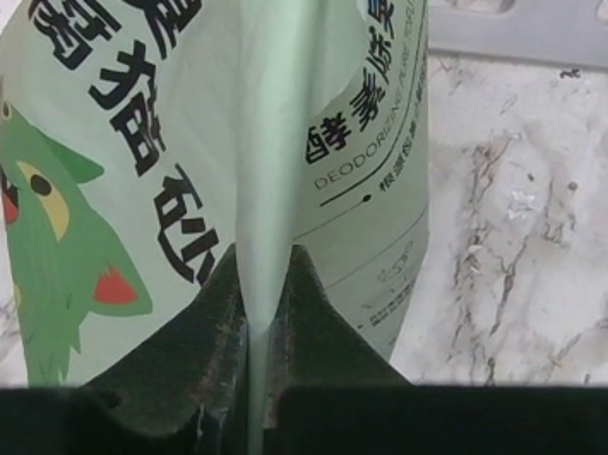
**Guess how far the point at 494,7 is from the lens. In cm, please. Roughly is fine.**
35 cm.

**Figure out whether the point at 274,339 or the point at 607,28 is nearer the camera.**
The point at 274,339.

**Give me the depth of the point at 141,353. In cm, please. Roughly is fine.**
9 cm.

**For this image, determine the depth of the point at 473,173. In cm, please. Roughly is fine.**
34 cm.

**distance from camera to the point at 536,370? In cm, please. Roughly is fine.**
34 cm.

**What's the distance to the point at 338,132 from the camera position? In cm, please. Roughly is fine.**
15 cm.

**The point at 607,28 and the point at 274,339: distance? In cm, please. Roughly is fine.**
30 cm.

